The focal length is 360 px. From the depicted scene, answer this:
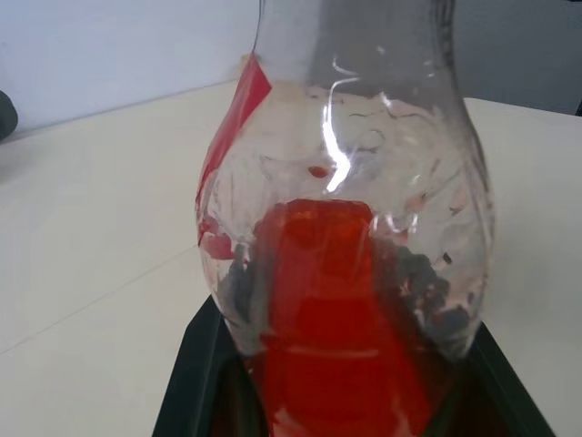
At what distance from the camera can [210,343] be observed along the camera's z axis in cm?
6.6

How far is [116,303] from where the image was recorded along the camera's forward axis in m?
0.23

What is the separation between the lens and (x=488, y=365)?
2.56 inches

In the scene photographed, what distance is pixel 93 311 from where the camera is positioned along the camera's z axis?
227mm

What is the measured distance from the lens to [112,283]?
0.25m

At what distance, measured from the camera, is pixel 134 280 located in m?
0.25

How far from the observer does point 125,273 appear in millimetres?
256
